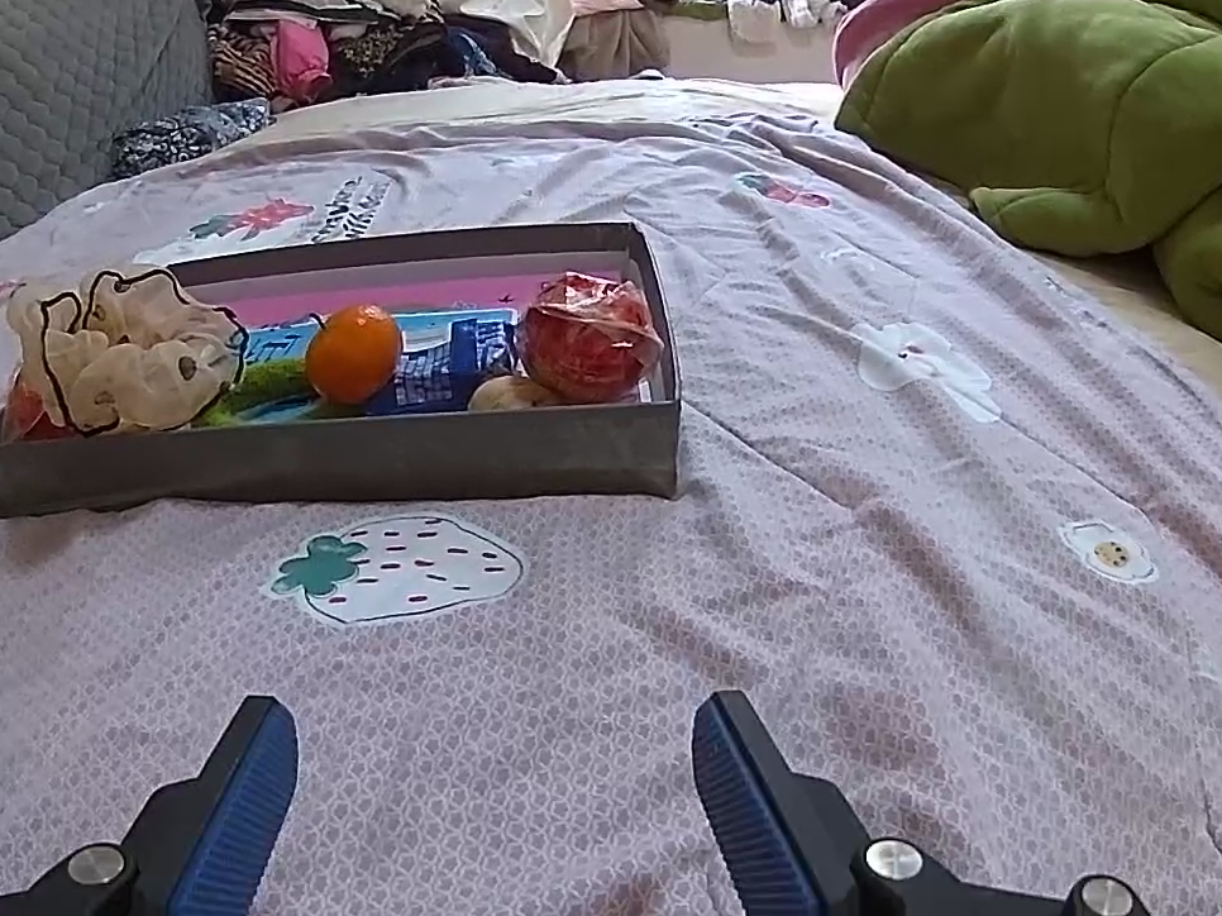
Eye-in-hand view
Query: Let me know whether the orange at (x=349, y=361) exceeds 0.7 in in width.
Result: yep
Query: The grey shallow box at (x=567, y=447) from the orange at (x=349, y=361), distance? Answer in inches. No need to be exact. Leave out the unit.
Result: 3
